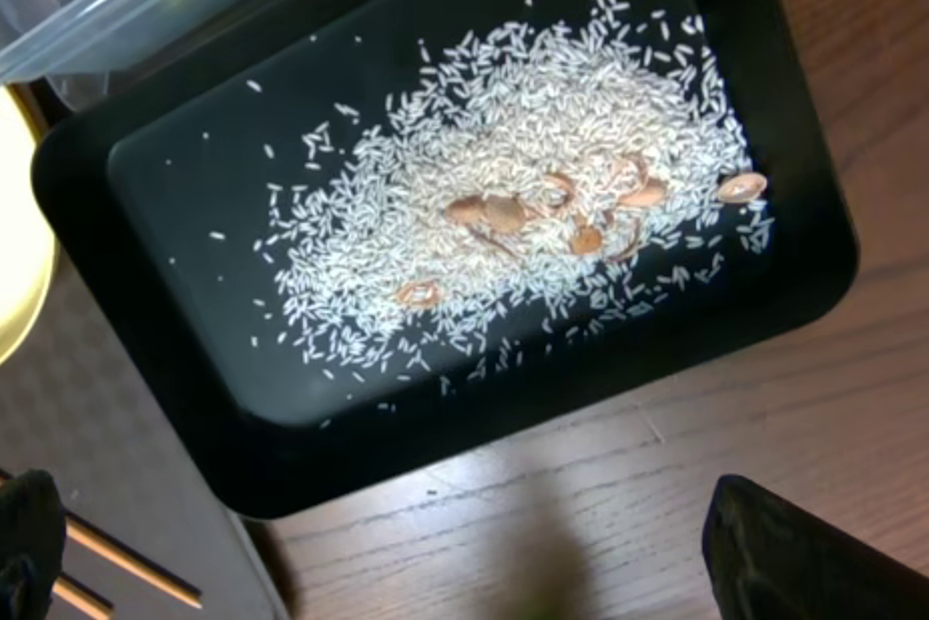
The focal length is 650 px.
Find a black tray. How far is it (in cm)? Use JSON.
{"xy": [133, 207], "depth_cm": 29.1}
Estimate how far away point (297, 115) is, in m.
0.272
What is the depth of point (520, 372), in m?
0.292
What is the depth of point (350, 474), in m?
0.294
